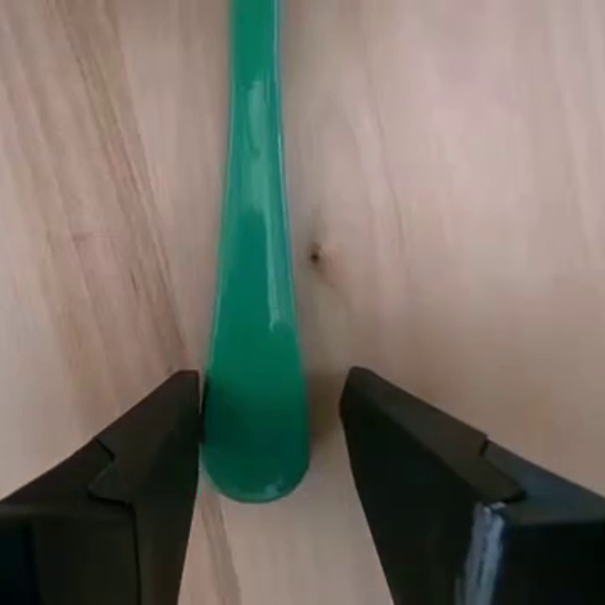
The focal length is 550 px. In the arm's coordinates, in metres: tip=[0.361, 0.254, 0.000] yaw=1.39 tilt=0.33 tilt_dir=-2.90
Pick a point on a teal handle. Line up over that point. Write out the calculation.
Teal handle: pixel (256, 452)
Spot straight below the gripper: (278, 396)
Offset right in the picture ~ -0.004 m
Offset up in the picture ~ -0.011 m
Picture right, in the arm's axes = (cos(yaw), sin(yaw)) = (cos(1.39), sin(1.39)) = (0.180, 0.984)
Picture up, in the arm's axes = (-sin(yaw), cos(yaw)) = (-0.984, 0.180)
Move = offset right * picture right + offset up * picture up = -0.004 * (0.180, 0.984) + (-0.011) * (-0.984, 0.180) = (0.010, -0.006) m
New position = tip + move = (0.361, 0.254) + (0.010, -0.006) = (0.371, 0.248) m
Distance to move = sqrt(0.010**2 + (-0.006)**2) = 0.012 m
Lined up to begin with (within 0.02 m)? 0.012 < 0.02, so yes
